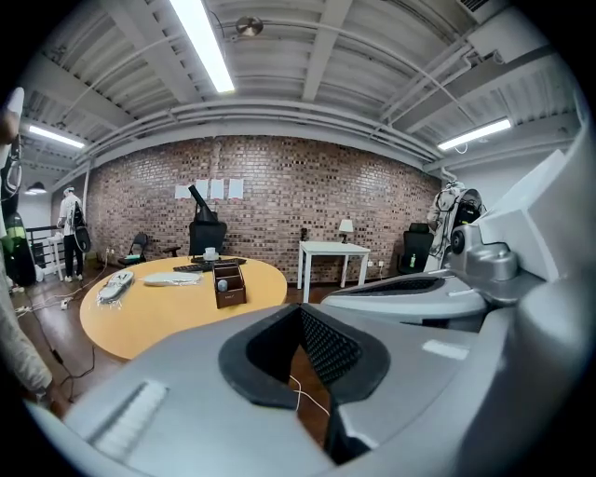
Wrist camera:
Question: Measured from the camera, is the spot at pixel <206, 307> farther than the spot at pixel <358, 200>?
Answer: No

Question: Determine whether the spot at pixel <346, 173> or the spot at pixel <346, 125> is closer to the camera.
Answer: The spot at pixel <346, 125>

Question: Along the viewing direction, how far away is the spot at pixel <216, 117>, in metres? No need to be exact.
Answer: About 1.5 m

Question: What's the range from the camera to the spot at pixel <242, 138>, in metres? No need to be exact.
Answer: About 1.9 m

Question: the camera and the spot at pixel <269, 123> more than 1 m apart?
Answer: Yes

